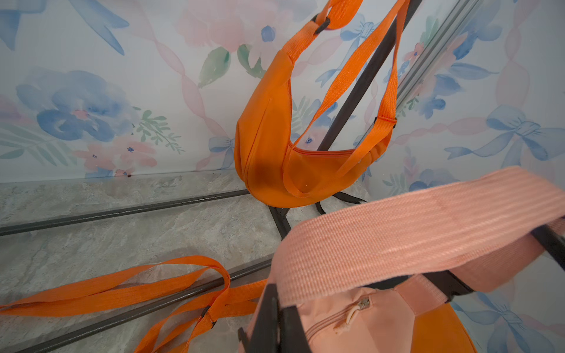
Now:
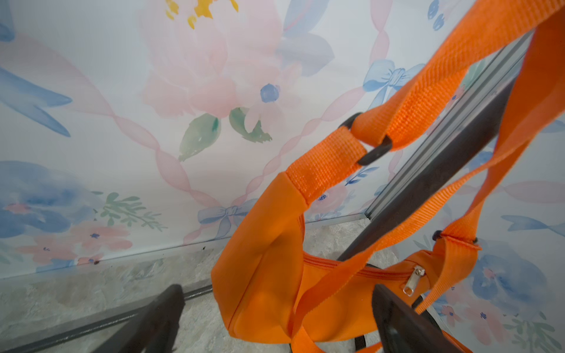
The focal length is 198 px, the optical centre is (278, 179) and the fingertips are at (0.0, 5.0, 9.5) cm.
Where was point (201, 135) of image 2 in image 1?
[215, 65]
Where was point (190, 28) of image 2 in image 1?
out of view
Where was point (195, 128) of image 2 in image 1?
[212, 59]
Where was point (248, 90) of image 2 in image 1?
[252, 29]
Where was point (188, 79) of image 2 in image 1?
[210, 15]
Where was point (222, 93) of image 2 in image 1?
[233, 30]
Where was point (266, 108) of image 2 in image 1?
[265, 47]
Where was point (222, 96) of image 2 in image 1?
[233, 32]
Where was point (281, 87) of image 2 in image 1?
[277, 29]
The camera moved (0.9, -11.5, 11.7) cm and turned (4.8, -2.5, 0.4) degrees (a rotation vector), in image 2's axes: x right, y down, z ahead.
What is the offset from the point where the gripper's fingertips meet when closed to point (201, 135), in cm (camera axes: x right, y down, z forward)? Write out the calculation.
Match in image 1: (215, 65)
Lens distortion: small, but non-square pixels can throw off triangulation
Depth ≈ 30.0 cm
Right of the camera ≈ -11.7 cm
Down from the camera ≈ -6.4 cm
From the fingertips = (right, down, depth) − fingertips = (-11.7, -6.4, 30.0) − (0.0, 5.0, 9.5) = (-11.7, -11.4, 20.5) cm
Between the fingers? no
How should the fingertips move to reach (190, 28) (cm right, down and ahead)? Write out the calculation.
Match in image 1: out of view, so can't triangulate
Depth ≈ 21.4 cm
Right of the camera ≈ -9.5 cm
Down from the camera ≈ -15.4 cm
From the fingertips = (right, down, depth) − fingertips = (-9.5, -15.4, 21.4) − (0.0, 5.0, 9.5) = (-9.5, -20.4, 11.9) cm
Between the fingers? no
